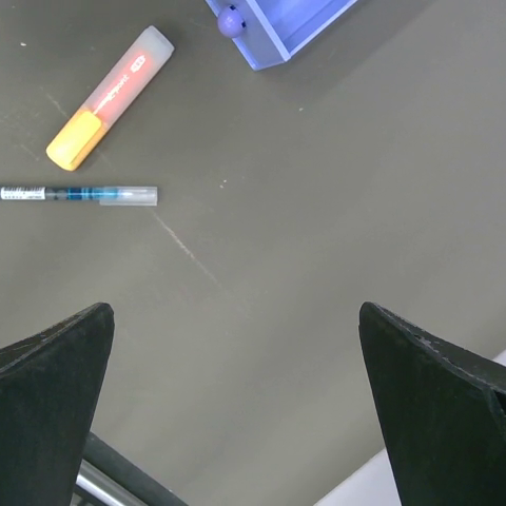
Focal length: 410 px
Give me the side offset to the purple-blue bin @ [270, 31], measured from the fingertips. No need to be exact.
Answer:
Probably 0.02 m right.
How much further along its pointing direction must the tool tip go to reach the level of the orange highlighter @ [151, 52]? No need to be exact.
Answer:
Roughly 0.21 m.
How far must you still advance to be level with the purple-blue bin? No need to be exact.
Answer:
The purple-blue bin is 0.18 m ahead.
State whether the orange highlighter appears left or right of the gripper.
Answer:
Looks like left.
